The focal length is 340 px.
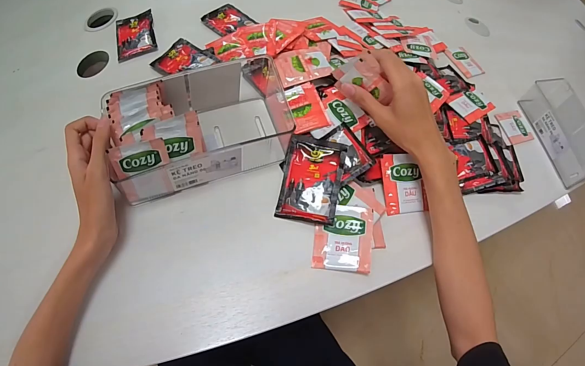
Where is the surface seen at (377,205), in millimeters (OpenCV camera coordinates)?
(101, 27, 393)

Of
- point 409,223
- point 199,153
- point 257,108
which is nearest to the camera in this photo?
point 199,153

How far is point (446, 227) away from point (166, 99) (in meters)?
0.36

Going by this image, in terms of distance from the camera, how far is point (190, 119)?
34.8cm

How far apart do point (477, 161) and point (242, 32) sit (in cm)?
40.4

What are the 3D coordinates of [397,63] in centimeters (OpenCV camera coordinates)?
(11.8, -14.1, 36.3)

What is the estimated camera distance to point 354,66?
1.268 ft

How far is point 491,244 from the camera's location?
1110 mm

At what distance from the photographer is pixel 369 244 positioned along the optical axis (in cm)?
36.4

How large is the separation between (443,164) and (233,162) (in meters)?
0.24

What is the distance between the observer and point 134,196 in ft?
1.16

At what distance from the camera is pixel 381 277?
36.5cm

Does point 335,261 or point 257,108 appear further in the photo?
point 257,108

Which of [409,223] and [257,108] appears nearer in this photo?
[409,223]

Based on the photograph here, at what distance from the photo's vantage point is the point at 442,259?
13.97 inches

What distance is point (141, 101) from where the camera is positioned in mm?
351

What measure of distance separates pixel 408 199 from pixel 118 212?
0.35 metres

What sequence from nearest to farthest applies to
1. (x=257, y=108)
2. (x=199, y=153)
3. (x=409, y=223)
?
(x=199, y=153) < (x=409, y=223) < (x=257, y=108)

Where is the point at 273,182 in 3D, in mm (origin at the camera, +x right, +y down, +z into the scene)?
(-23, -1, 401)

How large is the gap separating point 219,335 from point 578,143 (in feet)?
2.34

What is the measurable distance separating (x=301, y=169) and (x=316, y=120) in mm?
73

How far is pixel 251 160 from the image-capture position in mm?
411
